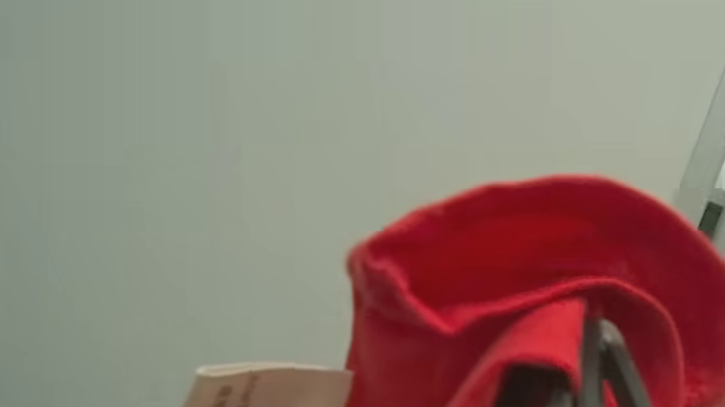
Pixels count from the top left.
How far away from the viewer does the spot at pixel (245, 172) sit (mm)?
589mm.

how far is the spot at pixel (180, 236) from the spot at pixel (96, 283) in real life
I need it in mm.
79mm.

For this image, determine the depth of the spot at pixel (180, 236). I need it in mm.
599mm.

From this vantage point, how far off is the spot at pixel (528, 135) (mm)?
561mm.

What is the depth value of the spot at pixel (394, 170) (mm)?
576mm.

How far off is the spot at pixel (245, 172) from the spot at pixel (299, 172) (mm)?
43mm.

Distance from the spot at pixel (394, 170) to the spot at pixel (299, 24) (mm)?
135mm.

